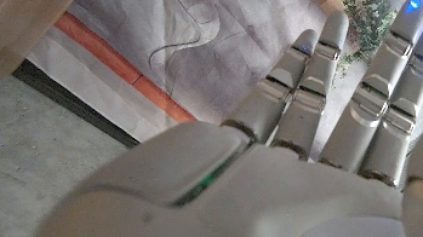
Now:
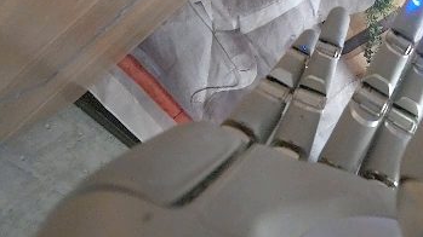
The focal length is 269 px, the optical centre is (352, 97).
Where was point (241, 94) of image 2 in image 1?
[206, 51]
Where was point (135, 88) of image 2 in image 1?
[81, 53]
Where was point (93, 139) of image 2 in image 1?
[43, 114]
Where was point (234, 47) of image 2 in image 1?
out of view
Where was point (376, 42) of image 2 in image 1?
out of view
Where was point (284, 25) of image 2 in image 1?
out of view
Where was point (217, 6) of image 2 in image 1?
out of view
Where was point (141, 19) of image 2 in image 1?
out of view
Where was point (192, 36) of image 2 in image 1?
out of view
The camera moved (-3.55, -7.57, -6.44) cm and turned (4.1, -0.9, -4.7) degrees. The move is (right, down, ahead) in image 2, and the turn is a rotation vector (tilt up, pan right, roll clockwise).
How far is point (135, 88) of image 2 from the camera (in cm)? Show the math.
In image 1: (81, 53)
Lens distortion: small
Corrected for the turn = (81, 53) rotated by (-4.1, 0.9, 4.7) degrees = (96, 52)
Disparity in x = 96 - 135 = -39 px
Pixels from centre = 96 - 352 = -256 px
Depth = (focal length × move right - pixels from centre × move ahead) / disparity = (269 × (-3.55) - (-256) × (-6.44)) / (-39) = (-954.95 - 1648.64) / (-39) = -2603.59 / (-39) = 66.8 cm
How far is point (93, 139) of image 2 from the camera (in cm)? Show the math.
In image 1: (43, 114)
Lens distortion: small
Corrected for the turn = (43, 114) rotated by (-4.1, 0.9, 4.7) degrees = (50, 108)
Disparity in x = 50 - 93 = -43 px
Pixels from centre = 50 - 352 = -302 px
Depth = (focal length × move right - pixels from centre × move ahead) / disparity = (269 × (-3.55) - (-302) × (-6.44)) / (-43) = (-954.95 - 1944.88) / (-43) = -2899.83 / (-43) = 67.4 cm
